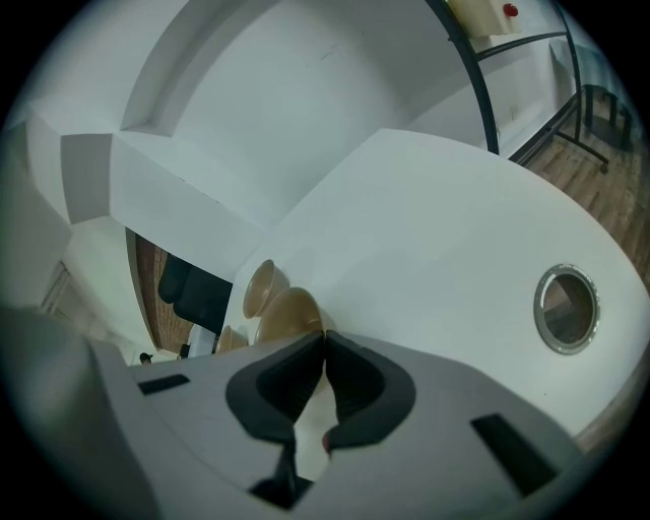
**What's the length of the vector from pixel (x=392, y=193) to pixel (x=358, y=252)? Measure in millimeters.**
103 millimeters

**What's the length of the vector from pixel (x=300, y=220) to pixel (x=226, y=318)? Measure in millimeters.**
433 millimeters

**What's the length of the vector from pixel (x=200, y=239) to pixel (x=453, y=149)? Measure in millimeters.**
766 millimeters

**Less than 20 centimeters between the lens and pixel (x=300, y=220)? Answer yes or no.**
no

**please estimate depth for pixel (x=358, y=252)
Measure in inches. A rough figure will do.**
8 inches

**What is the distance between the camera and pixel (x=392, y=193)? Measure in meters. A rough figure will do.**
0.21 meters

